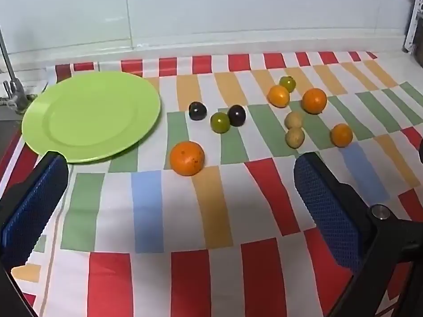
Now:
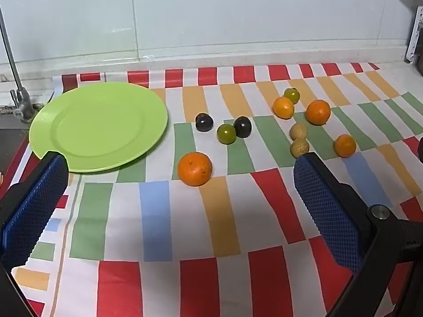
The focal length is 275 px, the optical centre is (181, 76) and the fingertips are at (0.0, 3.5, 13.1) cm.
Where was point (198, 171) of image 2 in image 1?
[190, 160]
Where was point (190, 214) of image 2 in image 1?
[183, 205]
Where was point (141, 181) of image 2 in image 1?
[133, 171]
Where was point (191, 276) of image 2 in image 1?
[183, 268]
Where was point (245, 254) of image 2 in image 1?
[237, 246]
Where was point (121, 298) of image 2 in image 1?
[111, 291]
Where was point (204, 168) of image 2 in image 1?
[196, 157]
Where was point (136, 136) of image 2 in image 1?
[128, 126]
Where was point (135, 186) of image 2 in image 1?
[127, 176]
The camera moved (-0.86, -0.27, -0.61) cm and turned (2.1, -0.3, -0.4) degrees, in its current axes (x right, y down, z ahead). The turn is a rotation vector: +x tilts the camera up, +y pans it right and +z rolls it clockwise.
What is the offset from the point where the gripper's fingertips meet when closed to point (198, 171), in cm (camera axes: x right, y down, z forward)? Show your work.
In image 1: (190, 160)
Lens distortion: small
Corrected for the turn = (190, 160) rotated by (-2.1, 0.3, 0.4) degrees = (191, 171)
Shift in x = 191 - 198 = -7 px, too small to triangulate
Depth ~ 30.3 cm
Right of the camera ~ 1.9 cm
Down from the camera ~ 10.9 cm
Offset = (right, down, depth) - fingertips = (1.9, 10.9, 30.3) - (0.0, 3.5, 13.1) = (1.9, 7.4, 17.2) cm
Between the fingers? no
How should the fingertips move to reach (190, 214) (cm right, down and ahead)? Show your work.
In image 1: (183, 205)
Lens distortion: too large to triangulate
Depth ~ 27.6 cm
Right of the camera ~ 1.1 cm
Down from the camera ~ 15.3 cm
Offset = (right, down, depth) - fingertips = (1.1, 15.3, 27.6) - (0.0, 3.5, 13.1) = (1.1, 11.8, 14.5) cm
Between the fingers? no
